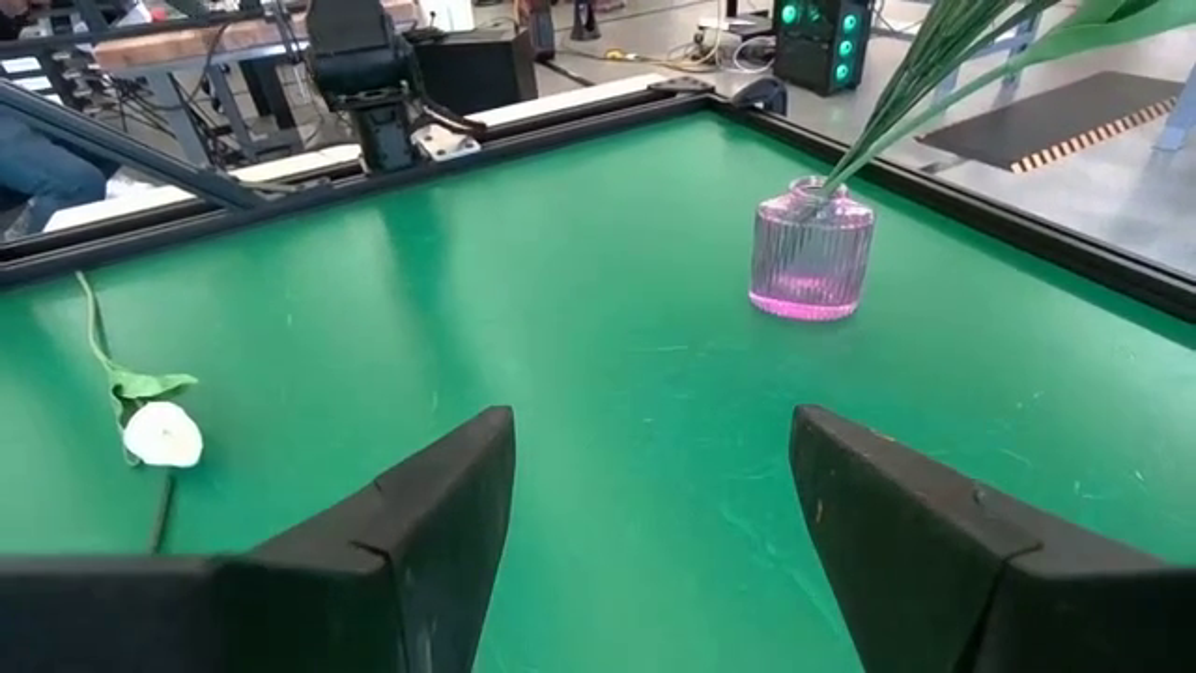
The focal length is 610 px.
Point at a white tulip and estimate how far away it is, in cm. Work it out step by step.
Location: (163, 440)
Edges: (124, 434), (200, 434)
Size in the image = 200 − 124 = 76 px
Real size ≈ 3.7 cm
Depth = focal length × real size / size in the image = 610 × 3.7 / 76 = 29.7 cm
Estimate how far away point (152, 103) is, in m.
1.588
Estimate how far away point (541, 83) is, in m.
3.663
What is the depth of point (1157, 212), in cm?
202.0
